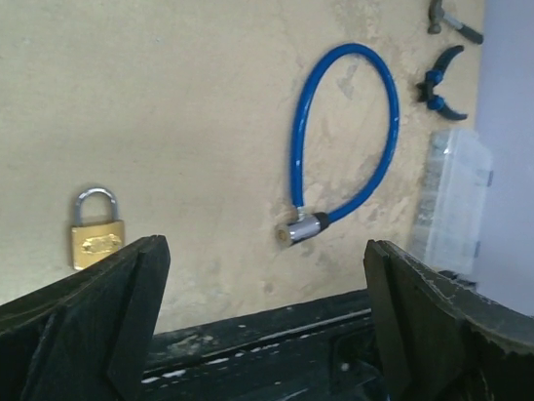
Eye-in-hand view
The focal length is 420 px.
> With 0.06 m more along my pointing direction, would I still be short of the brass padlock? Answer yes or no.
Yes
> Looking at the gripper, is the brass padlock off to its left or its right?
left
